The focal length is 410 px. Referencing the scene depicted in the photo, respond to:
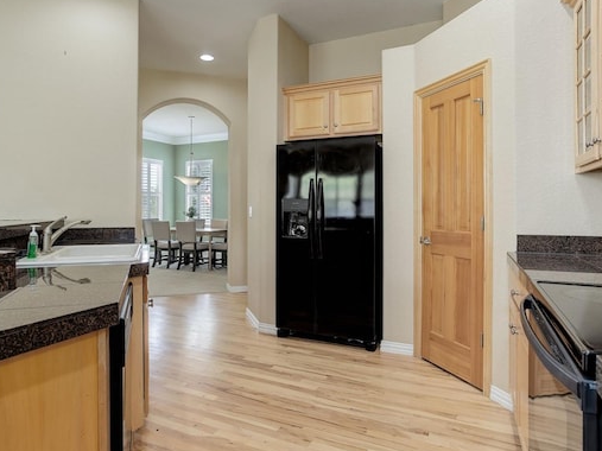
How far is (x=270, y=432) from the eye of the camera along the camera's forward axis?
203 cm

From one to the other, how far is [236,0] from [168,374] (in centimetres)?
315

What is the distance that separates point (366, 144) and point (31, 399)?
2847 mm

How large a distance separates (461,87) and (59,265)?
8.36 feet

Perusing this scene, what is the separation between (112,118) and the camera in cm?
330

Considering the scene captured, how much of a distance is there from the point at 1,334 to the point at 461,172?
264 cm

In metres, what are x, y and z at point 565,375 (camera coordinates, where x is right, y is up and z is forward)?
(0.51, -0.29, 0.79)

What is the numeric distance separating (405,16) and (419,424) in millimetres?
3532

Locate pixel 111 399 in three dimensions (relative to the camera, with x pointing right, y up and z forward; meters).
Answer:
(-0.48, -0.44, 1.02)

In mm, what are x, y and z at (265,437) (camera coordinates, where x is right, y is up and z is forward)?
(-177, -1048, 1984)

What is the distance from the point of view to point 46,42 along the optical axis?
313cm

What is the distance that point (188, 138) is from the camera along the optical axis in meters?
10.3

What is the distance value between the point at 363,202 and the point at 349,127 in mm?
715

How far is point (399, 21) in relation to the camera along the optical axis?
4.04 m

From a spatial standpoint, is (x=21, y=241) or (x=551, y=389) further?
(x=21, y=241)

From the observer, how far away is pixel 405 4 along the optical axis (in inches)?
146

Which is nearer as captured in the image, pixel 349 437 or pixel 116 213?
pixel 349 437

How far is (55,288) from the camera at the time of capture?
1.13m

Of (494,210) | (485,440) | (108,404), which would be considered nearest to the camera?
(108,404)

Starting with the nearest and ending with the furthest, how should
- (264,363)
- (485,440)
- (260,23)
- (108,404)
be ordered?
(108,404) < (485,440) < (264,363) < (260,23)

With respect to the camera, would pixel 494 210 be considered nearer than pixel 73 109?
Yes

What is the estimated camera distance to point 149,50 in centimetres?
472

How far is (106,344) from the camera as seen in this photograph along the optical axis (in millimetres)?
1004
